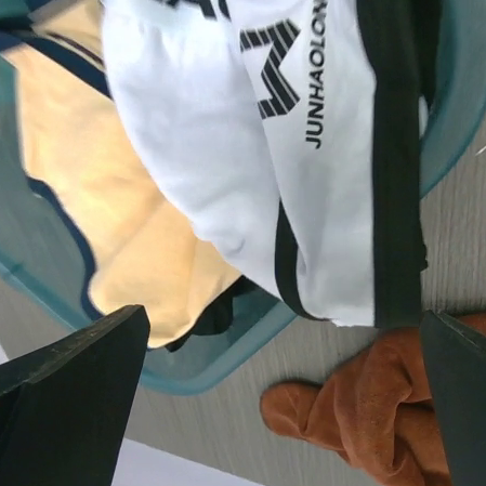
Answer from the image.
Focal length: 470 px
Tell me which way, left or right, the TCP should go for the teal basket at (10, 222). left
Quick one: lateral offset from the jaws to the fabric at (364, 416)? 5.6cm to the right
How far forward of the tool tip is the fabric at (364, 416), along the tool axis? about 4.6cm
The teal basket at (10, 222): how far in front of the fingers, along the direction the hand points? about 17.7cm
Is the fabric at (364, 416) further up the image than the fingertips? no
